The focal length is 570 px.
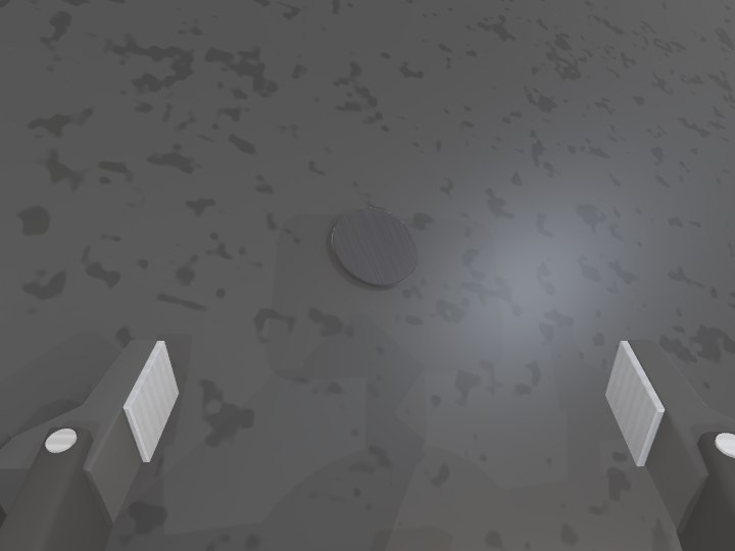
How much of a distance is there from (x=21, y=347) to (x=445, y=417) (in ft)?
0.326

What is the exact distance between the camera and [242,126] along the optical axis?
17.1 centimetres

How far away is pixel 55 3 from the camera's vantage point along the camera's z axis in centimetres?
17.0

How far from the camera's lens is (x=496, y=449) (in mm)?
147

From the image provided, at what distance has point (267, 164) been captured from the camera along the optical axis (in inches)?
6.57

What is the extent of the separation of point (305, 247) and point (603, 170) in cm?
12.6

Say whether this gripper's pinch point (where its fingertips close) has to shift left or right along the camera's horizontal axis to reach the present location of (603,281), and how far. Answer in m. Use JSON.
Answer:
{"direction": "right", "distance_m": 0.074}

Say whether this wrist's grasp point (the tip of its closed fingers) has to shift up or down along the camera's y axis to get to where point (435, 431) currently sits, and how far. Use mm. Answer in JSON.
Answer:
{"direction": "down", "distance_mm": 20}

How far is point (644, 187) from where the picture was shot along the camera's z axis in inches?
8.68

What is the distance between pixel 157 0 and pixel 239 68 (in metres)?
0.036

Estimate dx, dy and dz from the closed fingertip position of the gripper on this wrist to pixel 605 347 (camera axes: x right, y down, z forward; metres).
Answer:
(0.069, 0.003, 0.055)

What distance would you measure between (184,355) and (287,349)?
24mm

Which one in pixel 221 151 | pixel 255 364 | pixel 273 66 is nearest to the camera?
pixel 255 364

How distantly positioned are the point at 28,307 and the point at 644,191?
0.680ft

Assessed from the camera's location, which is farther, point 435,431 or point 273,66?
point 273,66

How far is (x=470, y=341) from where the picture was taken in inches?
6.31

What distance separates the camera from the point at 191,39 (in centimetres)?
18.1

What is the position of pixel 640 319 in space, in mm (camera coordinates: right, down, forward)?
(89, 14, 186)

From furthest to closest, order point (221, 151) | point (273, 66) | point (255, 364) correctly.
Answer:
point (273, 66), point (221, 151), point (255, 364)

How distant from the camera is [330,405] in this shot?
0.454 feet

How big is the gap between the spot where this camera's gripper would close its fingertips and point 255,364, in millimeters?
36

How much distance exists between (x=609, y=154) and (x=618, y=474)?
4.92 inches

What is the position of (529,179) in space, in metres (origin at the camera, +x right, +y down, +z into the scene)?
(0.057, -0.034, 0.201)

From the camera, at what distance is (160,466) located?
120mm

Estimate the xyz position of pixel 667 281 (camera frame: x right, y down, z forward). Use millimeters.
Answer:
(104, 2, 199)

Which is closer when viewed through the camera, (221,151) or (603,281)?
(221,151)
